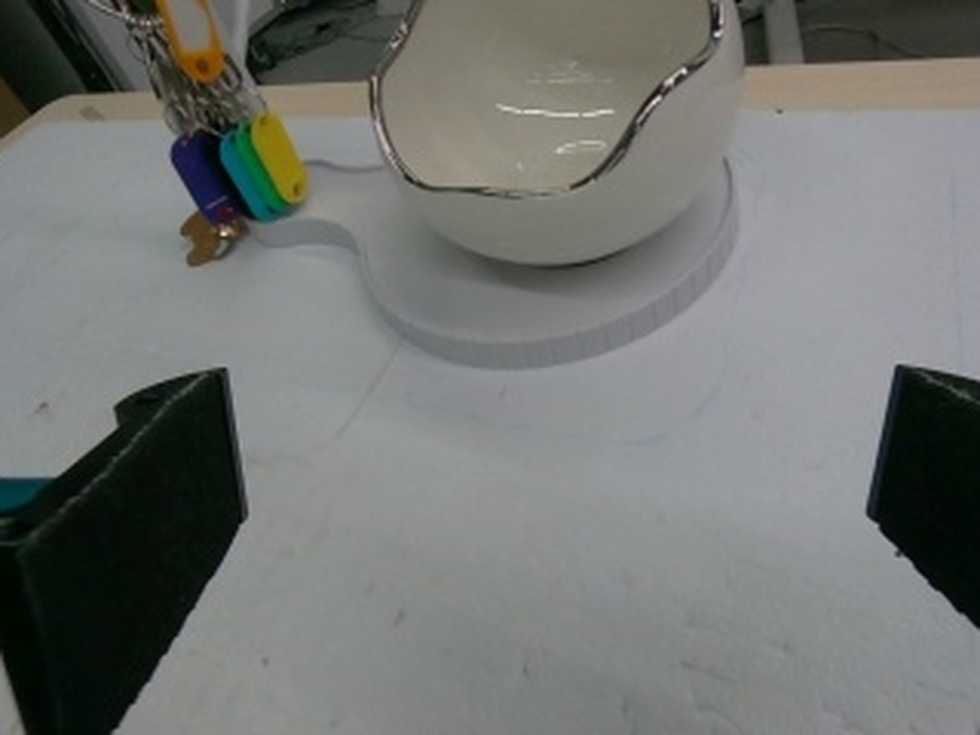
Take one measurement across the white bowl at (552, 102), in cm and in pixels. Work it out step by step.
Actual size ≈ 12.3 cm
Opposite edges: (378, 133), (730, 133)
Size in the image = 730 - 378 = 352 px
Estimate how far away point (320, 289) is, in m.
0.321
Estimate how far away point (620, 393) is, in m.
0.238
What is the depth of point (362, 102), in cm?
47.9
